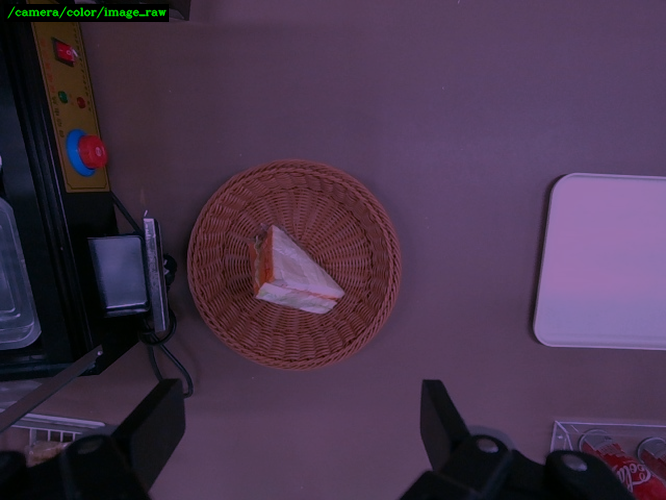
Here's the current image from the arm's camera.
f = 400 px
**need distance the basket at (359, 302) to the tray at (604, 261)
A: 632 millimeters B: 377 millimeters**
B

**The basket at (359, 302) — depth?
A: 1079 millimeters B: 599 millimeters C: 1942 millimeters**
B

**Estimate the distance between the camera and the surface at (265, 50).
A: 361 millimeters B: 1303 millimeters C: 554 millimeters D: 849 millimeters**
C

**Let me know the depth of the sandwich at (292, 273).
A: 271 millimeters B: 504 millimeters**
B

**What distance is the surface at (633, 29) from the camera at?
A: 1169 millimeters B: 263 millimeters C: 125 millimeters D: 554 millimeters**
D

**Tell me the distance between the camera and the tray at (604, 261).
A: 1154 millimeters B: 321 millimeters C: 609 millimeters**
C

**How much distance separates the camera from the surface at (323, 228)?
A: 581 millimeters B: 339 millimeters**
A

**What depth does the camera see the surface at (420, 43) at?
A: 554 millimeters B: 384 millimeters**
A

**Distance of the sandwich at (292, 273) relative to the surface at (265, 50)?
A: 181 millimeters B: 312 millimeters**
B

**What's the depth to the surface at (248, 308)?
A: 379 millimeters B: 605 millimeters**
B

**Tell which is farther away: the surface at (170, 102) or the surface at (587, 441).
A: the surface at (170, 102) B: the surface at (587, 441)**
B

